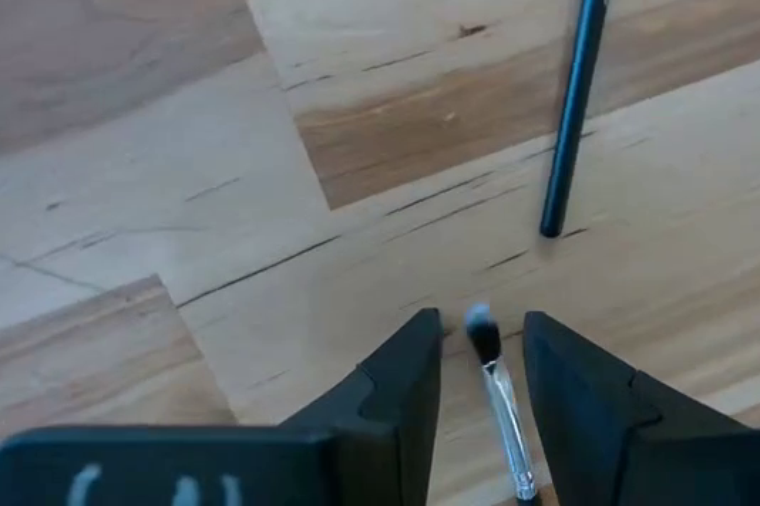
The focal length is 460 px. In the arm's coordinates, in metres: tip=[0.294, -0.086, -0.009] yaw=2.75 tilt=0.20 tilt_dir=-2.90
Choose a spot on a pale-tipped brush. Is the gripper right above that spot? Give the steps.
Pale-tipped brush: pixel (497, 412)
Where the gripper would land: (490, 335)
Offset right in the picture ≈ 0.001 m
Offset up in the picture ≈ -0.018 m
Picture right, in the arm's axes = (cos(yaw), sin(yaw)) = (cos(2.75), sin(2.75)) = (-0.924, 0.382)
Picture up, in the arm's axes = (-sin(yaw), cos(yaw)) = (-0.382, -0.924)
Move = offset right × picture right + offset up × picture up = 0.001 × (-0.924, 0.382) + (-0.018) × (-0.382, -0.924) = (0.006, 0.017) m
Target = tip + move = (0.294, -0.086) + (0.006, 0.017) = (0.300, -0.069) m
Distance to move = √(0.006² + 0.017²) = 0.018 m
Lined up (within 0.02 m)? 0.018 < 0.02, so yes
